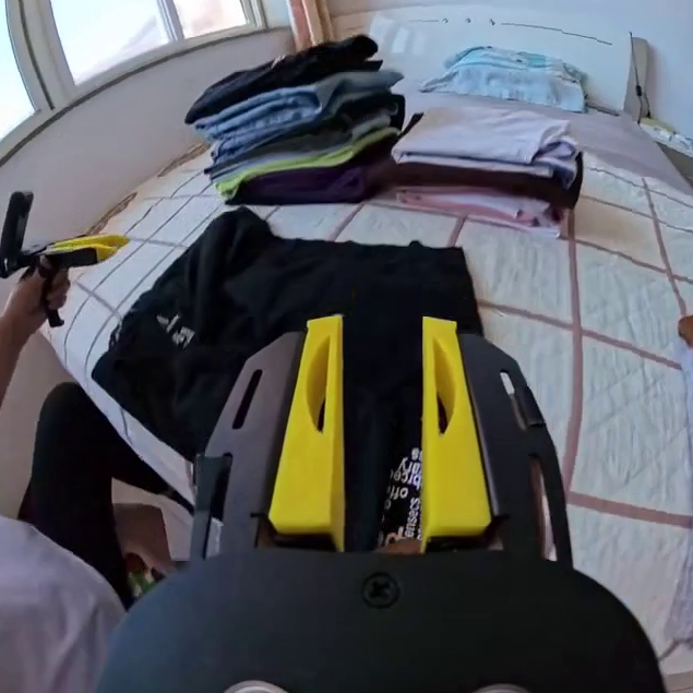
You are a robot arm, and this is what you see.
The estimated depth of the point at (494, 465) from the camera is 6.4 centimetres.
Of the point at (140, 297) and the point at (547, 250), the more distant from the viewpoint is the point at (140, 297).
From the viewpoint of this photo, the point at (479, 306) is 32.0 centimetres away.
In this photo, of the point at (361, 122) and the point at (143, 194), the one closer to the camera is the point at (361, 122).
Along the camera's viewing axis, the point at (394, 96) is 48.8 centimetres out.
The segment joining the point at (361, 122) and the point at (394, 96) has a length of 14.8 centimetres.
